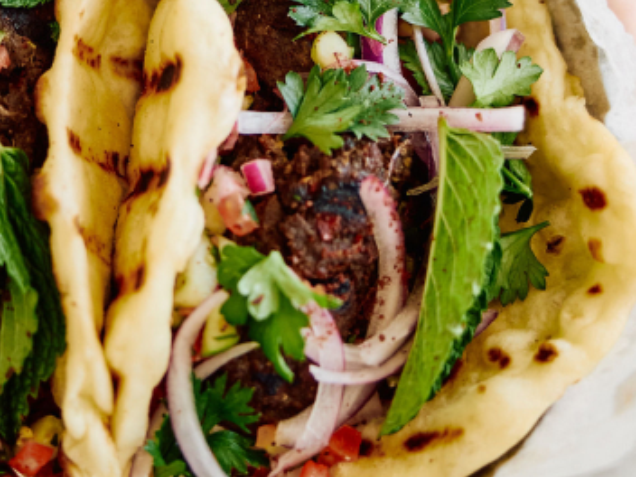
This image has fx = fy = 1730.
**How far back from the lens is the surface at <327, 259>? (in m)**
Estimated at 0.416 m.

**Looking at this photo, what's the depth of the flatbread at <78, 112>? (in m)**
Its depth is about 0.426 m.

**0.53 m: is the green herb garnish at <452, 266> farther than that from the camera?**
No.

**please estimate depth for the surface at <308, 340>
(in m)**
I'd estimate 0.412 m.

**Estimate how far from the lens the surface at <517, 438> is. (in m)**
Its depth is about 0.414 m.

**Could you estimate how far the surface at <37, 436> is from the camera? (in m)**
The depth is 0.416 m.

